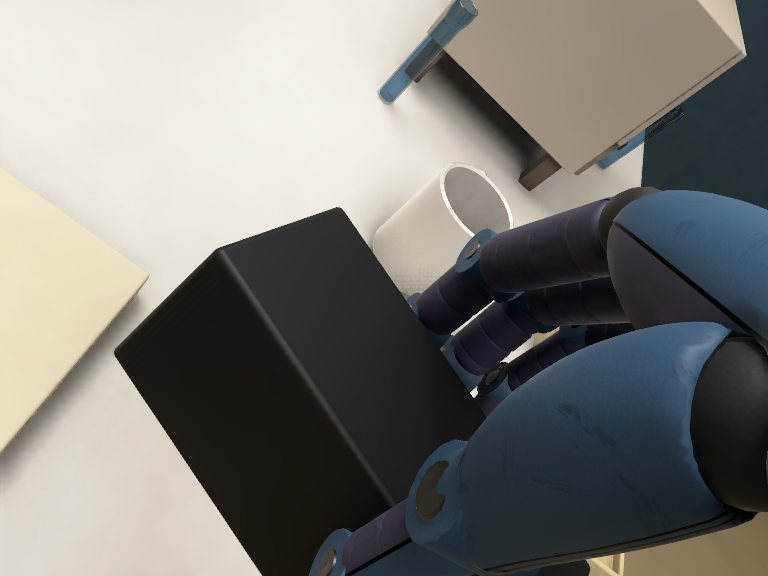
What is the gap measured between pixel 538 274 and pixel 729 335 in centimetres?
7.0

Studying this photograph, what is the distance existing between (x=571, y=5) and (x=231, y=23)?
28.4cm

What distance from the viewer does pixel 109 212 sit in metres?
0.37

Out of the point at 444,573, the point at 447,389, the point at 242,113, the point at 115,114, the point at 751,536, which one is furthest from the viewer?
the point at 751,536

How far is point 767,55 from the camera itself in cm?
219.4

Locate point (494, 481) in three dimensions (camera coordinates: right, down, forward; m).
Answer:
(0.018, 0.031, 0.102)

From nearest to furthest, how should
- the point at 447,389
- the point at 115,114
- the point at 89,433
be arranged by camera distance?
the point at 447,389 < the point at 89,433 < the point at 115,114

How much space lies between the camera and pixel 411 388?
0.17m

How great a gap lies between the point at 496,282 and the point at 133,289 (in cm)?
22.5

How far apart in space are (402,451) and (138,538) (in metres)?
0.20

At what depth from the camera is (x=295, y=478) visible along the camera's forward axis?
0.508ft

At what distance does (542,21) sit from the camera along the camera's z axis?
559 millimetres

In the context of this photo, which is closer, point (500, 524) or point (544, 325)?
point (500, 524)

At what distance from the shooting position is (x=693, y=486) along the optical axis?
0.08 meters

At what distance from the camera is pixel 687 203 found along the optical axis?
0.362ft

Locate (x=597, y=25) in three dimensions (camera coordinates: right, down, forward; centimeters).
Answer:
(18.2, -22.4, 54.6)

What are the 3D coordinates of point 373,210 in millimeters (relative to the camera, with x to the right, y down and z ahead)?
(-8, -62, 513)

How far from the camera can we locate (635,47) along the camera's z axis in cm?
54.8

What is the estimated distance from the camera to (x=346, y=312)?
16.6 cm

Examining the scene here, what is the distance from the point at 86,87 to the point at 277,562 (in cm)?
34.3

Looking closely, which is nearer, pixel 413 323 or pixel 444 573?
pixel 444 573

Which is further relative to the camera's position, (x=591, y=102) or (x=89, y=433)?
(x=591, y=102)
